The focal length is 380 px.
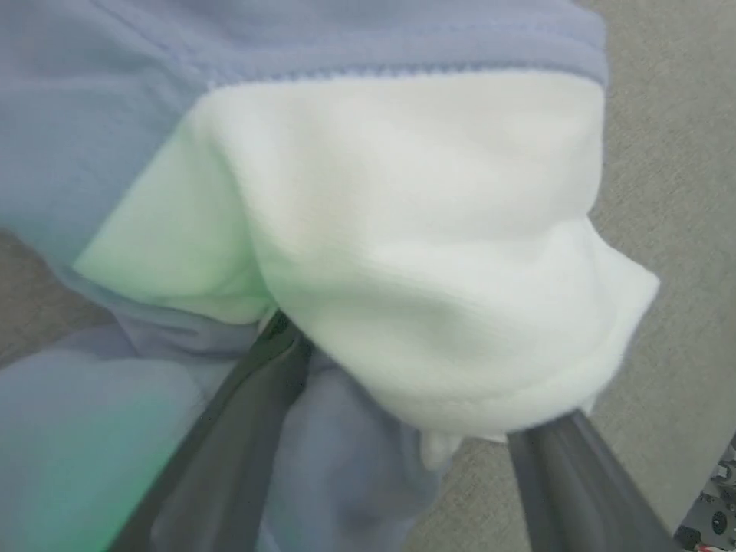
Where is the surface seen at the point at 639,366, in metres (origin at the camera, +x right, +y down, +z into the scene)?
(0.116, 0.039, 0.155)

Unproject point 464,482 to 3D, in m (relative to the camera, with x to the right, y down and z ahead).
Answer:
(0.033, 0.071, 0.129)

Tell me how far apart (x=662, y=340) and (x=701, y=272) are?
4.6cm

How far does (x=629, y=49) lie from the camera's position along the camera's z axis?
0.593ft

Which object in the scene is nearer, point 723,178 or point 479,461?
point 479,461

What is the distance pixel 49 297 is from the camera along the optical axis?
0.10 m

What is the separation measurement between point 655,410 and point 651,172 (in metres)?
0.11

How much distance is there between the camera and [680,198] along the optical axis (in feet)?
0.58

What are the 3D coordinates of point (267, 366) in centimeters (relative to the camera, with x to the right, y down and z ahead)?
(-2.1, 1.9, 7.8)

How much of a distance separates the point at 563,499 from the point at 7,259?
14.0 centimetres

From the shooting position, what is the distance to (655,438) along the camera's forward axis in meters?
0.15

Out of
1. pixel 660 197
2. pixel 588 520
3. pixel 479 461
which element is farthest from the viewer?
pixel 660 197

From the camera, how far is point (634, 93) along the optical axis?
178 millimetres

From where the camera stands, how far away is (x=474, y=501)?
129mm

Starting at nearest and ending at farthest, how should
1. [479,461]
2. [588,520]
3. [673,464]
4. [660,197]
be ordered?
[588,520] → [479,461] → [673,464] → [660,197]

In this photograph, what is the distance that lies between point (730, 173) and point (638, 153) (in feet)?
0.23

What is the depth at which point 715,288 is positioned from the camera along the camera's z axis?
0.570ft

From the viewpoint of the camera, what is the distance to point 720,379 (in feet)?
0.55

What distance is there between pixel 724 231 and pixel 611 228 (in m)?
0.08

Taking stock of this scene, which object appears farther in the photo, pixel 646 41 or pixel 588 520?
pixel 646 41

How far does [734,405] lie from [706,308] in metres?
0.05

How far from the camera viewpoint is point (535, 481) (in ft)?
0.21
